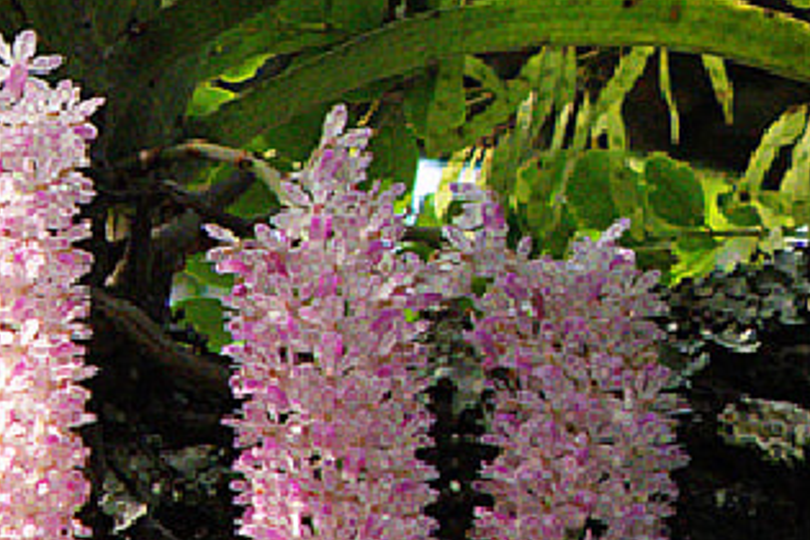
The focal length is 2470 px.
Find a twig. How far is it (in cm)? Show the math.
Location: (160, 343)
Opposite edges: (91, 294), (230, 394)
Size in pixels = sqrt((230 - 91)^2 + (394 - 294)^2) = 171 px
True size ≈ 5.3 cm
Depth = focal length * true size / size in pixels = 2470 * 5.3 / 171 = 76.6 cm
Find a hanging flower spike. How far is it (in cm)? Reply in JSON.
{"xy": [335, 510], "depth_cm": 66.2}
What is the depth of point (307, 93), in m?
0.809
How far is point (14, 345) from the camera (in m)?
0.660
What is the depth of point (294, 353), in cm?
67.3
